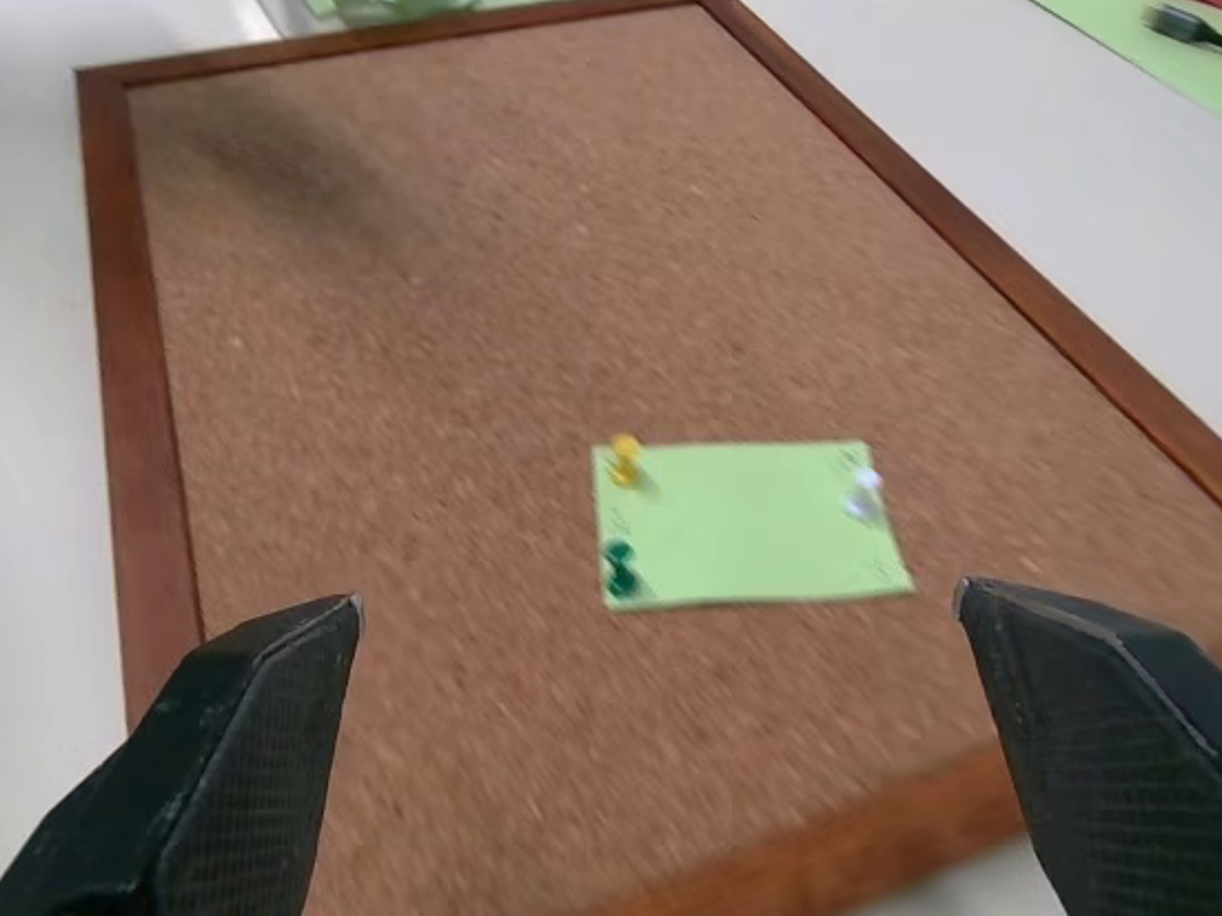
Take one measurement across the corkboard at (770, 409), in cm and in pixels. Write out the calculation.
Physical span ~ 26.9 cm
Endpoints: (188, 552), (1093, 330)
Apparent span = sqrt((1093 - 188)**2 + (552 - 330)**2) = 932 px
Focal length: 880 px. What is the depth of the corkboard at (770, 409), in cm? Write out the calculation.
Distance from the camera = focal length * physical span / apparent span = 880 * 26.9 / 932 = 25.4 cm
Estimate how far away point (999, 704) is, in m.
0.093
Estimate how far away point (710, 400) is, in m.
0.248
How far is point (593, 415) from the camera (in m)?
0.242
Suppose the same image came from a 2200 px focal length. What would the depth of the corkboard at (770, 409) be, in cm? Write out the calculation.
Distance from the camera = focal length * physical span / apparent span = 2200 * 26.9 / 932 = 63.5 cm
